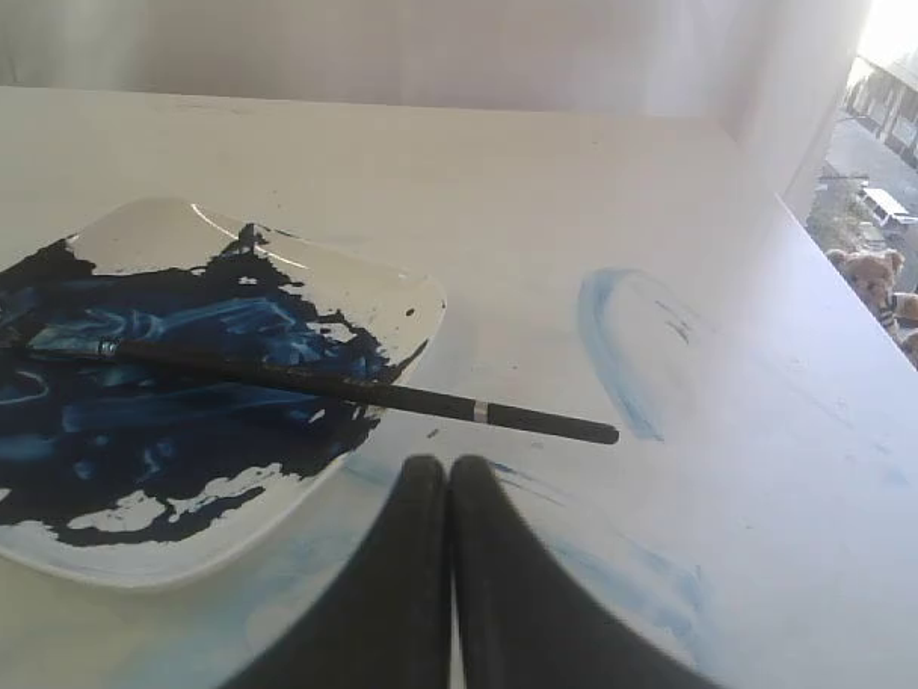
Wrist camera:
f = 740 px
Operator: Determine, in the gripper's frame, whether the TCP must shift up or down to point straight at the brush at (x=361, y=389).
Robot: down
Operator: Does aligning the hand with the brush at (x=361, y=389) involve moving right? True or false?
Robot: false
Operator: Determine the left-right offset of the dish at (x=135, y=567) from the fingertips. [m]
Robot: left by 0.108m
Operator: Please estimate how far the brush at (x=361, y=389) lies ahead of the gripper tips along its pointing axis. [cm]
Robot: about 21.1cm
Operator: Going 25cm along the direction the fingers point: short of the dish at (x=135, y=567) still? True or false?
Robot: false
